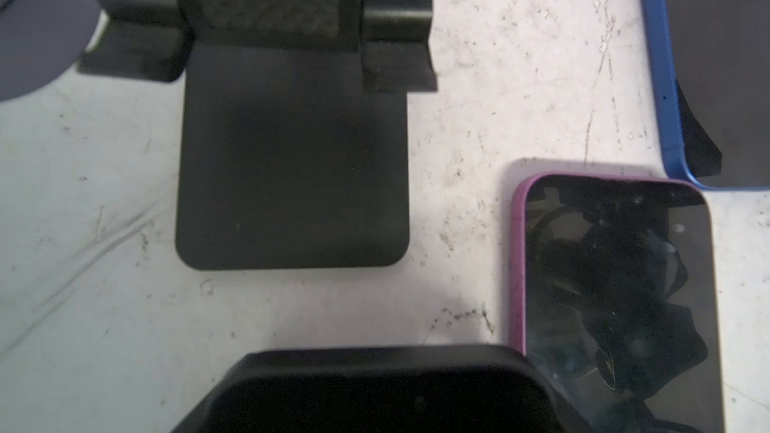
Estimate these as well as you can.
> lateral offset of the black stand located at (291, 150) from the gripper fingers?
It comes to 1.1 in left.
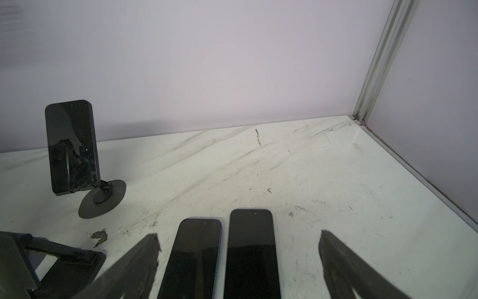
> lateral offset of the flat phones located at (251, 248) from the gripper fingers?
It comes to 0.9 in right.
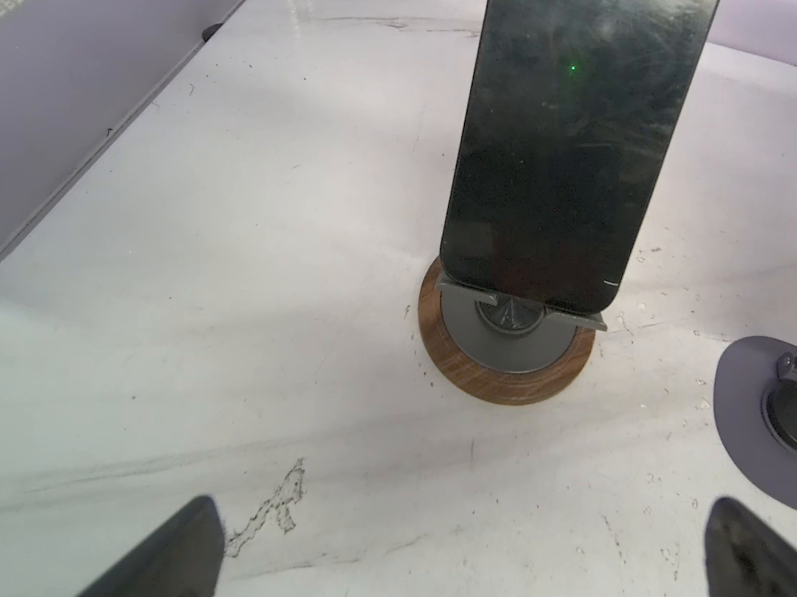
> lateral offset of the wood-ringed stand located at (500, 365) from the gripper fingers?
It comes to 0.7 in right.
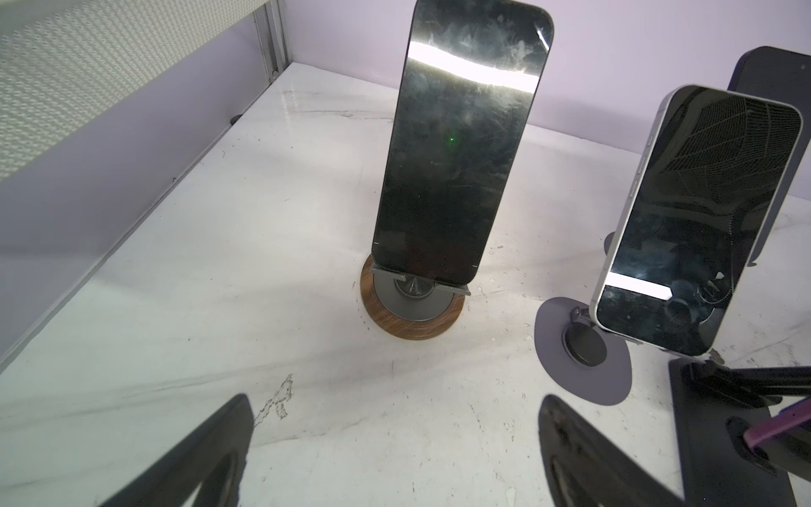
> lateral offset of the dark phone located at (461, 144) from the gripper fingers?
It comes to 1.5 in right.
